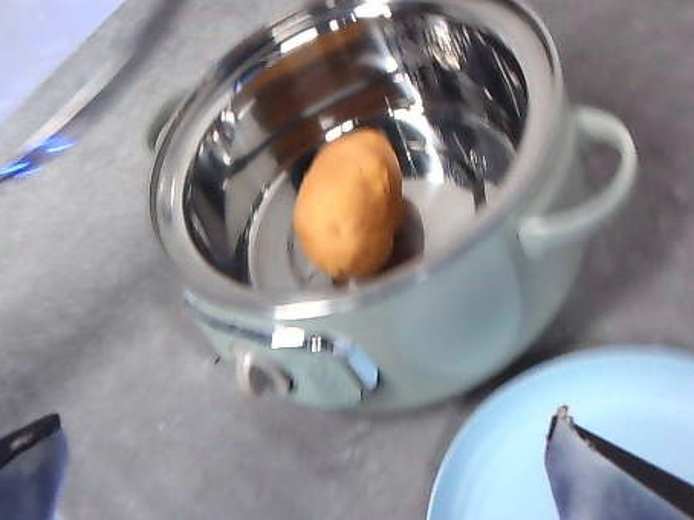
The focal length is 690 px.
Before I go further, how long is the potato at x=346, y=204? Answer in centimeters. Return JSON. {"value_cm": 9.4}
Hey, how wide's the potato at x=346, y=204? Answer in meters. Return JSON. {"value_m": 0.067}
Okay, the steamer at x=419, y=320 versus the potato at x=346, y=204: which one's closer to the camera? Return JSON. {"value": "steamer"}
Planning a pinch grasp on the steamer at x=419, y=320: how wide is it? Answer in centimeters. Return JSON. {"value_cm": 23.0}
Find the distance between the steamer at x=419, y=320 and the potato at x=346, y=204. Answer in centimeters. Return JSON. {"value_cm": 9.6}
